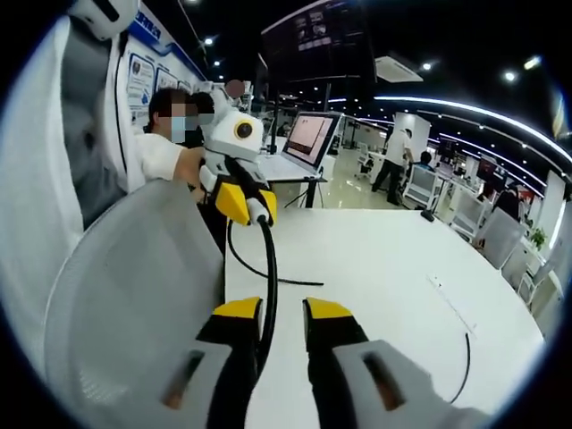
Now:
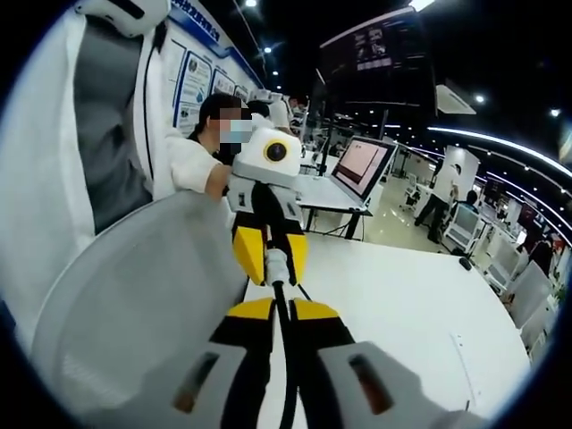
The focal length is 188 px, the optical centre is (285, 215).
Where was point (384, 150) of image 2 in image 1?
[330, 120]
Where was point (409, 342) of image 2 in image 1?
[388, 287]
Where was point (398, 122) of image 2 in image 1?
[343, 96]
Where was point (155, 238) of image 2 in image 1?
[136, 226]
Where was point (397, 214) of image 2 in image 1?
[353, 184]
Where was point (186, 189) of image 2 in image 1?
[156, 178]
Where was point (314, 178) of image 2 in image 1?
[266, 157]
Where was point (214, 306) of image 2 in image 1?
[200, 285]
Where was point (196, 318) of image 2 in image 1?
[186, 300]
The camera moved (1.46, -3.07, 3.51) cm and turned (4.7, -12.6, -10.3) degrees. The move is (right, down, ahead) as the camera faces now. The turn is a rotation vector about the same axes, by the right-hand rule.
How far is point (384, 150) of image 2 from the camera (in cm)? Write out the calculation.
Same point in image 1: (330, 120)
Lens distortion: too large to triangulate
Estimated depth ≈ 54.9 cm
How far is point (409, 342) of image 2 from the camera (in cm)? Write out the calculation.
Same point in image 1: (388, 287)
Lens distortion: too large to triangulate
Estimated depth ≈ 29.0 cm
